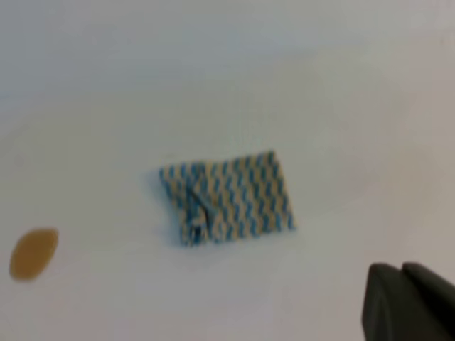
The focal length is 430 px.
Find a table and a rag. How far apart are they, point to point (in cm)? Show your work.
Table: pixel (341, 85), depth: about 53.7 cm
Rag: pixel (227, 197), depth: about 46.3 cm
Gap across the image: about 19.7 cm
Depth gap = 53.7 - 46.3 = 7.4 cm
Distance = sqrt(gap across the image^2 + depth gap^2) = sqrt(19.7^2 + 7.4^2) = 21.0 cm
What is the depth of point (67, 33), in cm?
56.9
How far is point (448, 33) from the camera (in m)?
0.56
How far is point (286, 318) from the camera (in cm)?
38.8
